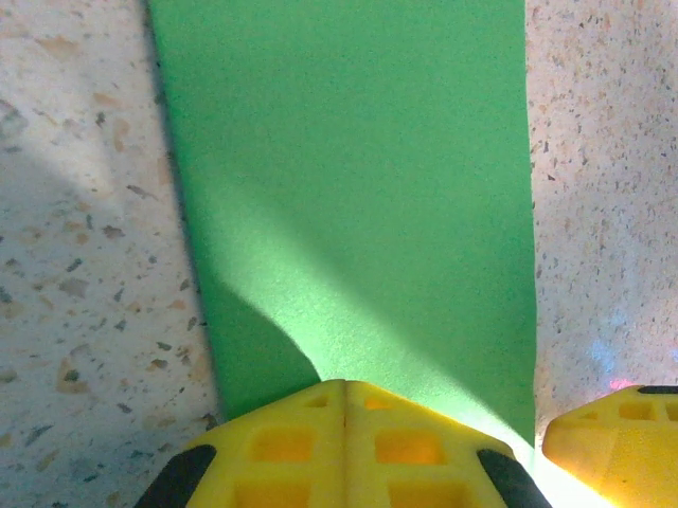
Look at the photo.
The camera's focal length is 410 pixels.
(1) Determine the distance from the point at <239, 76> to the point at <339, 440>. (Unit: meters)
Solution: Roughly 0.064 m
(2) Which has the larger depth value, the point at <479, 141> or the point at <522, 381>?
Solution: The point at <522, 381>
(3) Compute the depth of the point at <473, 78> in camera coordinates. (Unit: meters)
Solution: Roughly 0.104 m
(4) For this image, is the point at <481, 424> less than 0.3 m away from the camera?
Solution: Yes
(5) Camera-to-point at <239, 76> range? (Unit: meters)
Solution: Roughly 0.071 m
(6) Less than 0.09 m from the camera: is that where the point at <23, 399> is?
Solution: Yes
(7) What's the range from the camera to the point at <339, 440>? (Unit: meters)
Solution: Roughly 0.067 m
